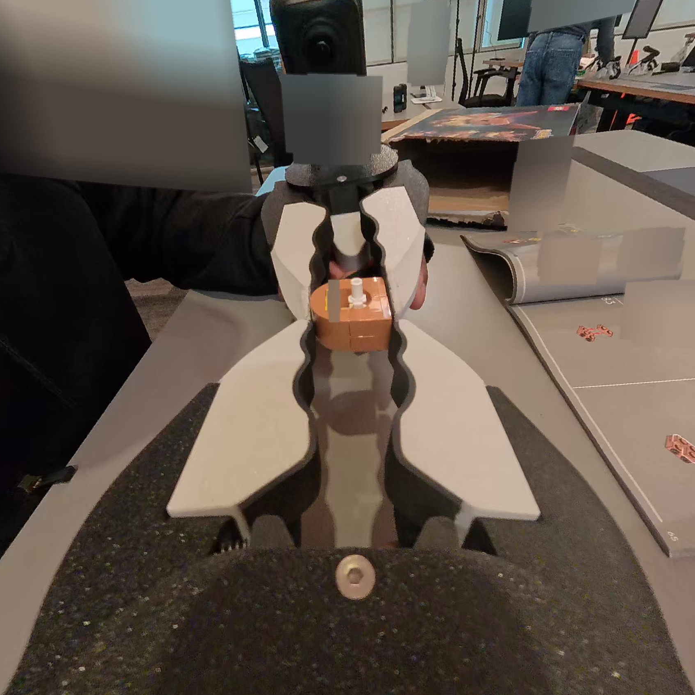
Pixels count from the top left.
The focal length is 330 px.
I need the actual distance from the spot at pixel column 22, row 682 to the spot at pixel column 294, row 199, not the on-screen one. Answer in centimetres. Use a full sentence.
The actual distance between the spot at pixel column 22, row 682 and the spot at pixel column 294, row 199 is close to 20.4 cm.
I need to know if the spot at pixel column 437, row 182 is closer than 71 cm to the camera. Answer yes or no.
yes
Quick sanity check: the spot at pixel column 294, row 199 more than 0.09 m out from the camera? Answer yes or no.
yes
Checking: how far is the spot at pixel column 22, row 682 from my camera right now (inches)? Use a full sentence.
The spot at pixel column 22, row 682 is at a depth of 1.7 in.
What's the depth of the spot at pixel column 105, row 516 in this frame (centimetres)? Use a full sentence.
Measured from the camera, the spot at pixel column 105, row 516 is 6.2 cm away.
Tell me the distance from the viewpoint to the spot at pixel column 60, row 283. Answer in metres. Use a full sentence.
The distance between the lens and the spot at pixel column 60, row 283 is 0.241 m.
